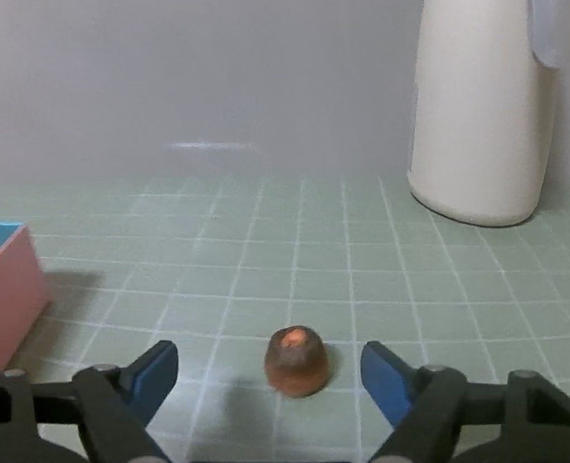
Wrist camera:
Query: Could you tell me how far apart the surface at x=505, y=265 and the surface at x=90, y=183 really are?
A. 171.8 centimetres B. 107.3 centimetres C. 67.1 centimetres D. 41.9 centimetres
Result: D. 41.9 centimetres
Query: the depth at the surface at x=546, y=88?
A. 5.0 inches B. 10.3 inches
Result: B. 10.3 inches
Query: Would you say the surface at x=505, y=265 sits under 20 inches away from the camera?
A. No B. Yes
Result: B. Yes
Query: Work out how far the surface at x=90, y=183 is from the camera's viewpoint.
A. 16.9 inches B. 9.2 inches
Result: A. 16.9 inches
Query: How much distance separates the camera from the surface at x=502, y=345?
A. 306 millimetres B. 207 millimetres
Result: B. 207 millimetres
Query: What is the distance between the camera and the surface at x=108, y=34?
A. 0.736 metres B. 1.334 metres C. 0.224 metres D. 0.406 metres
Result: D. 0.406 metres
